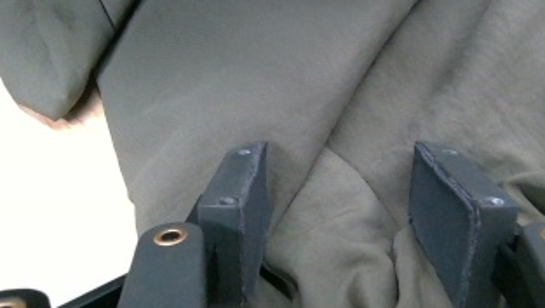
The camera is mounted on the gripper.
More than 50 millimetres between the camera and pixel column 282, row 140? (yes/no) Yes
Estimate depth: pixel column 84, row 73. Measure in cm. 16.2 centimetres
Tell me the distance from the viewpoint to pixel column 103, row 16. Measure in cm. 16.9 centimetres
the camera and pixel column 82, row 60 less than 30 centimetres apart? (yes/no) Yes
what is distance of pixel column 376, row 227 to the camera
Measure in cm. 10.5 centimetres
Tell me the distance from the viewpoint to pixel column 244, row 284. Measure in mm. 76 millimetres
